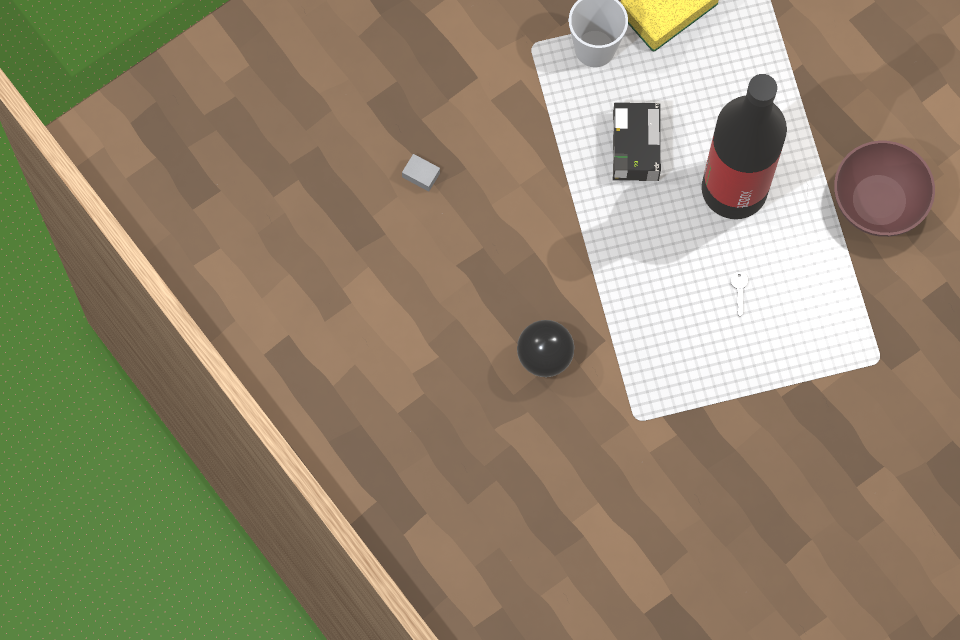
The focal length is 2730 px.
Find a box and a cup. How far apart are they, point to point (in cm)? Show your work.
Box: pixel (636, 141), depth ≈ 308.5 cm
Cup: pixel (597, 30), depth ≈ 315.6 cm
Gap in the image plane ≈ 13.9 cm
Depth gap = 315.6 - 308.5 = 7.1 cm
Total distance = √(gap in the image plane² + depth gap²) = √(13.9² + 7.1²) = 15.6 cm
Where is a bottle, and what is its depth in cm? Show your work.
Position in the image: (745, 151)
Edges: (713, 138), (780, 154)
Size in pixels = √((780 - 713)² + (154 - 138)²) = 69 px
Actual size ≈ 7.4 cm
Depth = focal length · actual size / size in pixels = 2730 · 7.4 / 69 = 292.8 cm
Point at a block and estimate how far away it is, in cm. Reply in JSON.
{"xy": [421, 172], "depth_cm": 309.1}
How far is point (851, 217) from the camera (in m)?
3.078
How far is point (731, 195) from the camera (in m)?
3.023
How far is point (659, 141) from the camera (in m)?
3.085
